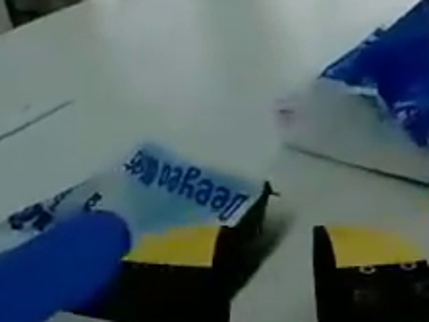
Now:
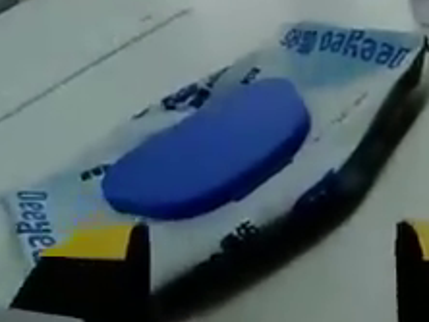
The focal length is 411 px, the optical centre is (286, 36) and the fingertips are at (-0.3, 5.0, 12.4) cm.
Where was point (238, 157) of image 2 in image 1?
[58, 301]
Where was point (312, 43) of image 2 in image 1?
[153, 173]
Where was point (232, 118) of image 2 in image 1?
[61, 253]
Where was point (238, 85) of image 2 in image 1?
[79, 212]
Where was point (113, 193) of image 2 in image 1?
out of view
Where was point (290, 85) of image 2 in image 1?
[122, 223]
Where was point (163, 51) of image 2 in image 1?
[35, 149]
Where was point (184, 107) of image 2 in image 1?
[28, 227]
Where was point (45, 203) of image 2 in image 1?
out of view
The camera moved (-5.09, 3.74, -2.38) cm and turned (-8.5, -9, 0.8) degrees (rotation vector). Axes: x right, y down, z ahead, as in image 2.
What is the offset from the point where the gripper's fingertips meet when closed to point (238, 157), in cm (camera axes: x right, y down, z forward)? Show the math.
In image 1: (58, 301)
Lens distortion: too large to triangulate
Depth by eye ≈ 16.6 cm
Right of the camera = (x - centre x) × depth / focal length = (238 - 286) × 16.6 / 411 = -1.9 cm
Down from the camera = (y - centre y) × depth / focal length = (157 - 36) × 16.6 / 411 = 4.9 cm
Offset = (right, down, depth) - fingertips = (-1.9, 4.9, 16.6) - (-0.3, 5.0, 12.4) = (-1.6, -0.1, 4.2) cm
Is that point where the fingertips would close? no
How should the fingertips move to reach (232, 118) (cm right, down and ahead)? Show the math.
In image 1: (61, 253)
Lens distortion: too large to triangulate
Depth by eye ≈ 19.7 cm
Right of the camera = (x - centre x) × depth / focal length = (232 - 286) × 19.7 / 411 = -2.6 cm
Down from the camera = (y - centre y) × depth / focal length = (118 - 36) × 19.7 / 411 = 3.9 cm
Offset = (right, down, depth) - fingertips = (-2.6, 3.9, 19.7) - (-0.3, 5.0, 12.4) = (-2.3, -1.1, 7.3) cm
Is that point where the fingertips would close? no
